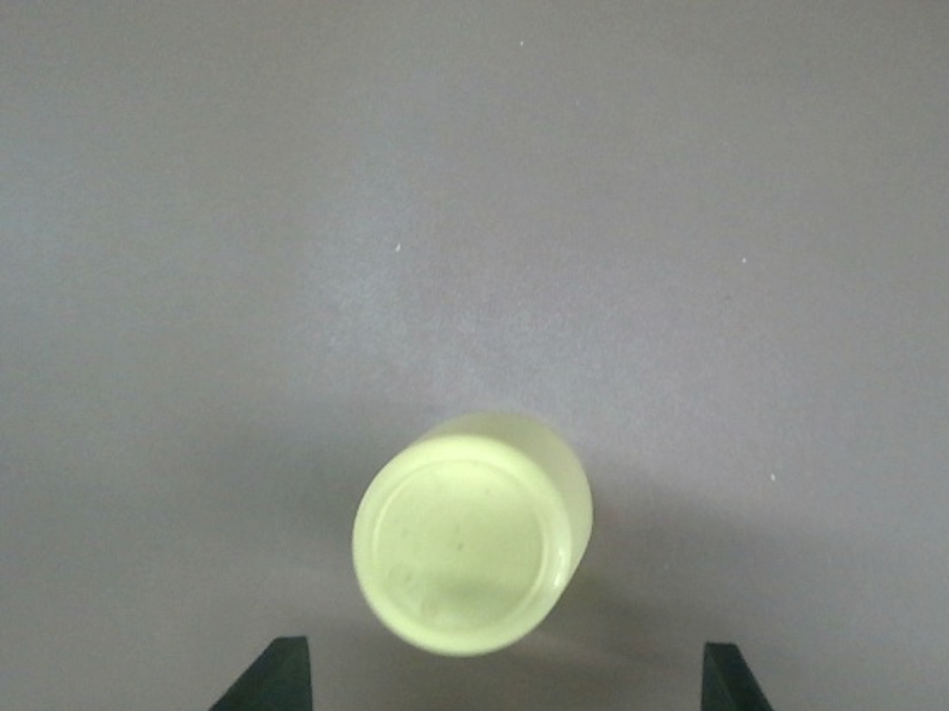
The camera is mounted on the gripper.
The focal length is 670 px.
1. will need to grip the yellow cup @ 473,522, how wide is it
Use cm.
It's about 5.5 cm across.
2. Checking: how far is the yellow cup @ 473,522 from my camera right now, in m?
It's 0.167 m away.
